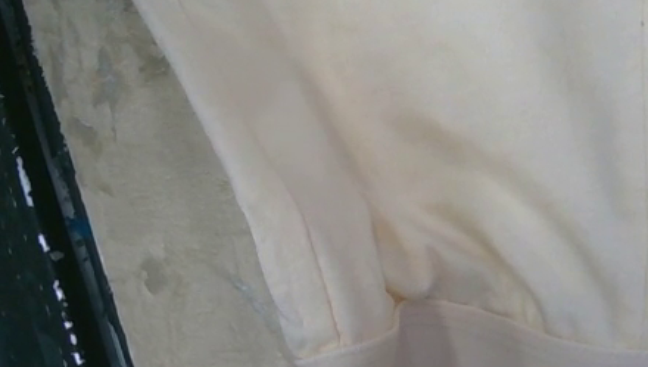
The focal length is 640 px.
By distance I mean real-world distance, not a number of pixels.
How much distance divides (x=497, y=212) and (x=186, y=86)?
0.102m

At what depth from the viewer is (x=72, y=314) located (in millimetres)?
253

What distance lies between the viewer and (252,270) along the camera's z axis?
0.211 metres

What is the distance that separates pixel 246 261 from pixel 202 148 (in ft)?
0.130

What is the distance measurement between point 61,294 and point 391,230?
0.466 feet

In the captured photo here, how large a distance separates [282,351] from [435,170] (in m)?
0.080

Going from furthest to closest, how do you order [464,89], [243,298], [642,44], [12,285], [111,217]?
[12,285] > [111,217] > [243,298] > [464,89] > [642,44]

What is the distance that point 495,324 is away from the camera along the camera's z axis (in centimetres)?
17.7

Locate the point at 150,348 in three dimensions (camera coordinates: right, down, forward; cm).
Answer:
(-6.4, 6.2, 23.8)

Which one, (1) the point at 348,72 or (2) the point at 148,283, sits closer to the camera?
(1) the point at 348,72

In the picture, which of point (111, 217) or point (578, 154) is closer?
point (578, 154)

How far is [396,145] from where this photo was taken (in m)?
0.182

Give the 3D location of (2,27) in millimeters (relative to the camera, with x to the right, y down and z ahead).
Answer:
(-117, -56, 251)

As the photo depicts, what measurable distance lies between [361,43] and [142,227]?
10.5 centimetres

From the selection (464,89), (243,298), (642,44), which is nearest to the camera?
(642,44)

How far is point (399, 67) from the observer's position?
0.178m

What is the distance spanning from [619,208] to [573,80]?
0.112ft

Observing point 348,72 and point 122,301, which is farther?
point 122,301

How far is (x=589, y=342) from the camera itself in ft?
0.541

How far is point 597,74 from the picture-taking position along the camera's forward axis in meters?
0.154

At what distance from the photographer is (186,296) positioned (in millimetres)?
226

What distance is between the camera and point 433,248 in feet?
0.592

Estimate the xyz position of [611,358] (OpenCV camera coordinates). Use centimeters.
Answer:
(7.7, 4.7, 16.2)
